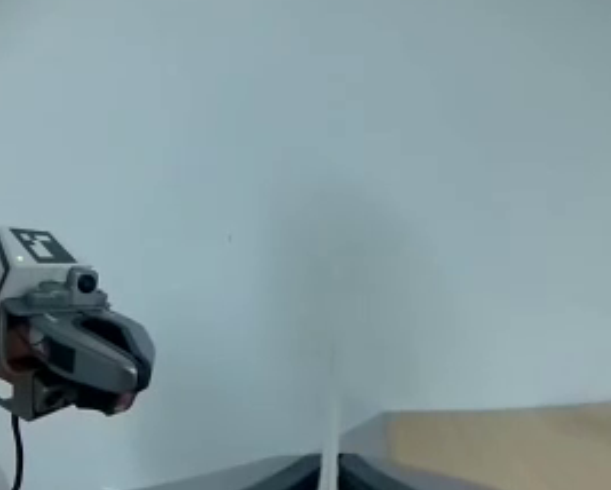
The camera sees the surface at column 440, row 124 at a depth of seventy centimetres.
The camera sees the surface at column 458, row 172 at a depth of seventy centimetres.
The camera sees the surface at column 529, row 186 at a depth of sixty-eight centimetres.
The camera sees the surface at column 474, row 236 at a depth of seventy centimetres.
The camera sees the surface at column 83, row 344 at a depth of twenty-four centimetres.
The camera sees the surface at column 584, row 154 at a depth of sixty-six centimetres.
A string stretched from the surface at column 474, row 236 to the surface at column 83, row 344 would measure seventy-one centimetres.
The estimated depth of the surface at column 156, row 392 from the camera is eighty centimetres.
